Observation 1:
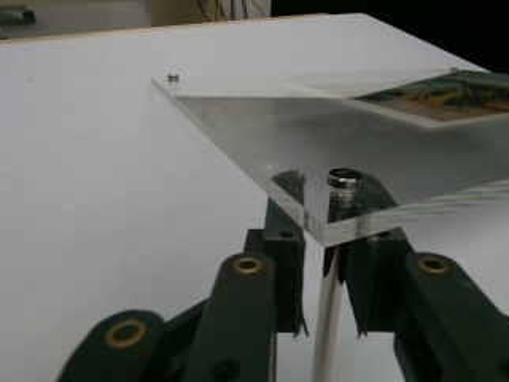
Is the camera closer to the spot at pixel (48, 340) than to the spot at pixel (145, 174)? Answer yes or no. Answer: Yes.
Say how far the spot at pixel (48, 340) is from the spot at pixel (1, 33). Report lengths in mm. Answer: 1908 mm.
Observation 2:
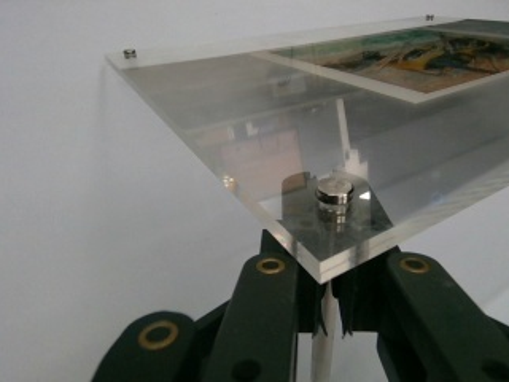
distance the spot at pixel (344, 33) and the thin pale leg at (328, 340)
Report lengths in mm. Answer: 302 mm.
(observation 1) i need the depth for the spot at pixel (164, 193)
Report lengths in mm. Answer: 190 mm.
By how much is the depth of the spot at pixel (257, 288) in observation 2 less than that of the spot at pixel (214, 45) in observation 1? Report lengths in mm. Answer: 280 mm.
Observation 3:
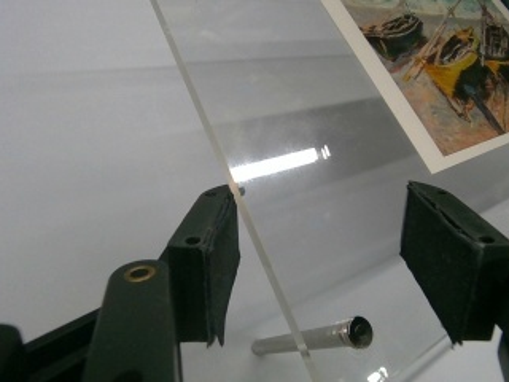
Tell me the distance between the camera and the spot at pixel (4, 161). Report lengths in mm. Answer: 174 mm.
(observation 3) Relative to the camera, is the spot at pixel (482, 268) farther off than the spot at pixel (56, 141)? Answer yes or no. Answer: No.
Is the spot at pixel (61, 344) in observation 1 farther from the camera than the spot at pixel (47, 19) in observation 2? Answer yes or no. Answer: No.
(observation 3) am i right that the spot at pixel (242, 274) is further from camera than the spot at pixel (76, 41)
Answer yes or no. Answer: No.
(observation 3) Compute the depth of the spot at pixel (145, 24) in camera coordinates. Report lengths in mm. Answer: 280 mm.
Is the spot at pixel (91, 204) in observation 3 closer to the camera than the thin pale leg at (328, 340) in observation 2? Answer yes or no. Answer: No.
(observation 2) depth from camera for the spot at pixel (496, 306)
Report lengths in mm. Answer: 141 mm.
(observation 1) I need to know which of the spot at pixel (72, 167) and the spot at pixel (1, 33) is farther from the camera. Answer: The spot at pixel (1, 33).
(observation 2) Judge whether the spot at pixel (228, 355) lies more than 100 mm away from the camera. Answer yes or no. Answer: No.
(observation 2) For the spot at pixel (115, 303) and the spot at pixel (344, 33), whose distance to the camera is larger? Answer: The spot at pixel (344, 33).
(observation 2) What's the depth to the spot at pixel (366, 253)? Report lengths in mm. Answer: 76 mm.
